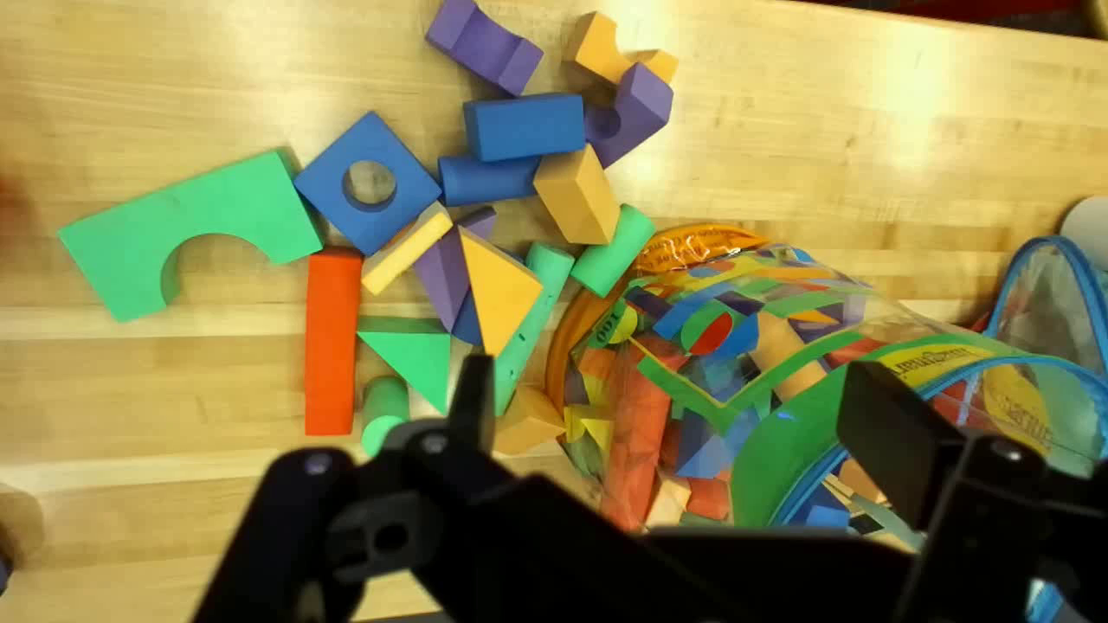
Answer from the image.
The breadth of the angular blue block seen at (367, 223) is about 0.08m.
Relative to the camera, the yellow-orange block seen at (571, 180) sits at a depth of 0.45m.
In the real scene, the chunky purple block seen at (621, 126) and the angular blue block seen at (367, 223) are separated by 0.20m, point to point.
